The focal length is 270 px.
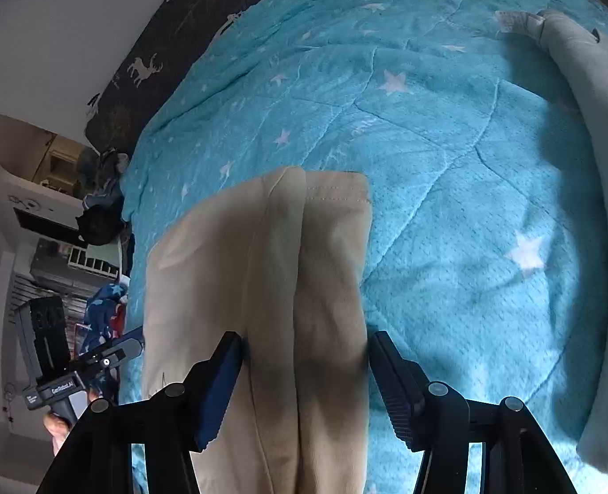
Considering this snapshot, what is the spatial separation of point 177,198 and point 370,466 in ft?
1.25

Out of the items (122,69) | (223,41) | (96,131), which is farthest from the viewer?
(96,131)

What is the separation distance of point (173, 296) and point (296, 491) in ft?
0.47

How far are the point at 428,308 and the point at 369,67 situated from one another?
0.18 meters

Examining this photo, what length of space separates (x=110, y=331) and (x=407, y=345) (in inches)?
30.57

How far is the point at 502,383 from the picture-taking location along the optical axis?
2.96 inches

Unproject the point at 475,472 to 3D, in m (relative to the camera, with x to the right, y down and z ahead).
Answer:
(0.070, 0.088, 0.064)

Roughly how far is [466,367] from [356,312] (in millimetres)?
51

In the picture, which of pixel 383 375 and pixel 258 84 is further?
pixel 258 84

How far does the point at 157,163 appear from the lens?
0.84 meters

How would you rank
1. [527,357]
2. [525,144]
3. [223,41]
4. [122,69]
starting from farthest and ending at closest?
[122,69]
[223,41]
[525,144]
[527,357]

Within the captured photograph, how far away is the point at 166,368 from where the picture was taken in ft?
0.52

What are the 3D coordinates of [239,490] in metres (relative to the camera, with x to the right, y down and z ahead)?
(-0.032, 0.117, 0.090)

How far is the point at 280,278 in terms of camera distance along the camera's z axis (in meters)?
0.12

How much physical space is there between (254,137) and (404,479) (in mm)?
279

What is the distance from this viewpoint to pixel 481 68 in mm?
122

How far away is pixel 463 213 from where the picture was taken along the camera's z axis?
0.356ft

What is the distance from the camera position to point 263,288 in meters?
0.12

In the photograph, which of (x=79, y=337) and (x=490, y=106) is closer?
(x=490, y=106)

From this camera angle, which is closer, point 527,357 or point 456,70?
point 527,357

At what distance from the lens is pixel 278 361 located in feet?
0.35

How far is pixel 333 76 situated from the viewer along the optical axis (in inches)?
7.83

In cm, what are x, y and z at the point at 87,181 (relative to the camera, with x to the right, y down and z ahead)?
(-240.9, -78.5, 228.1)
